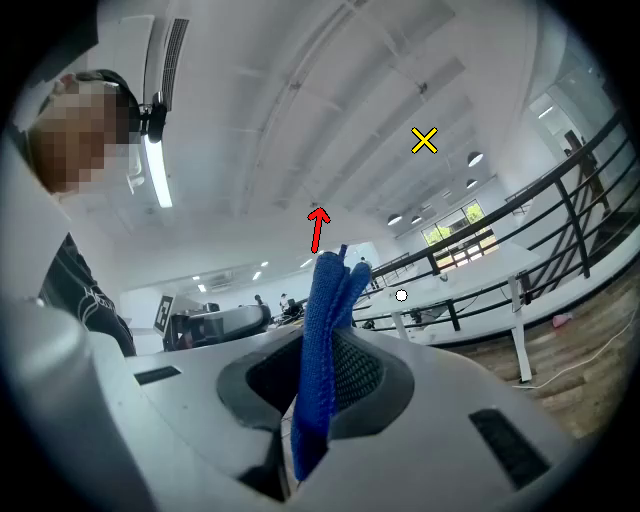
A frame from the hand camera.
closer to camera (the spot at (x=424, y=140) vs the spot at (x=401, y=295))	the spot at (x=401, y=295)
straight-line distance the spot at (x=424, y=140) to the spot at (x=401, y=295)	5.1 m
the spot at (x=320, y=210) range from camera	5.2 m
